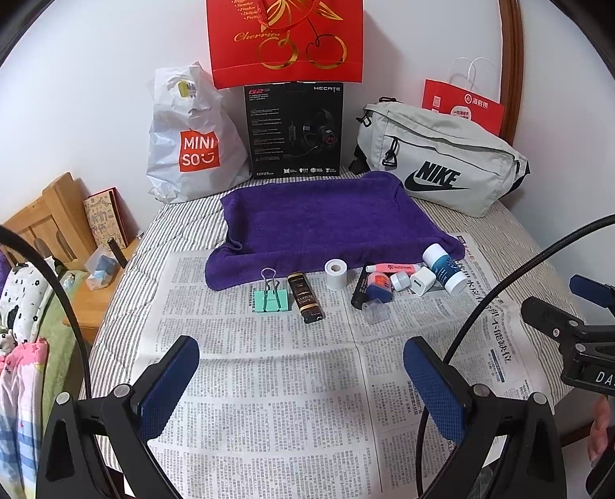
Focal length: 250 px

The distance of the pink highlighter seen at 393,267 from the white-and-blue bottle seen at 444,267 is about 3.0 inches.
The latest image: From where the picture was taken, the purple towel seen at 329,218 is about 17.2 inches away.
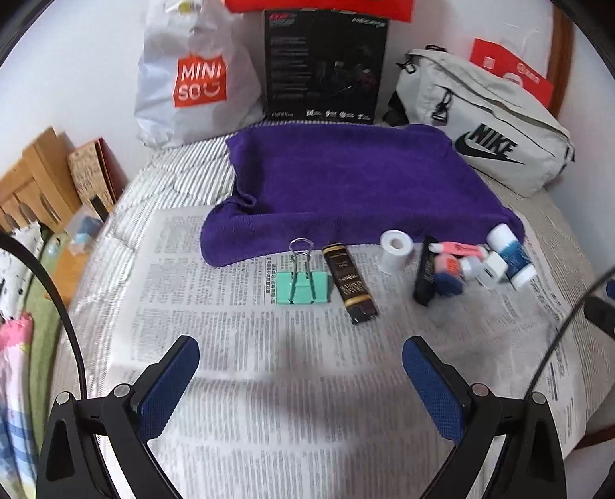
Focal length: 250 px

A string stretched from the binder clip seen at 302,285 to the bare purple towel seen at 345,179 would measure 6.6 inches.
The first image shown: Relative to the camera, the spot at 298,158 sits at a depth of 21.5 inches.
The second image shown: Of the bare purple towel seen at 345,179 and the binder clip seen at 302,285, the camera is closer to the binder clip.
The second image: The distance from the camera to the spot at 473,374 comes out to 5.9 inches.
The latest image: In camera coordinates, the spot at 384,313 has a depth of 7.6 inches.
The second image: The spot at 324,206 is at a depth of 10.5 inches.
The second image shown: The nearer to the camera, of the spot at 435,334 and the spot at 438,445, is the spot at 438,445.
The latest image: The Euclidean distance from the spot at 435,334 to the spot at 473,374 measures 2.1 inches.
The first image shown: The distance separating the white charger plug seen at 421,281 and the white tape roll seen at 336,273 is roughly 4.6 inches.
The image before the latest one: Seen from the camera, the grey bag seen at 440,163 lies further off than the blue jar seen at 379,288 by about 5.7 inches.
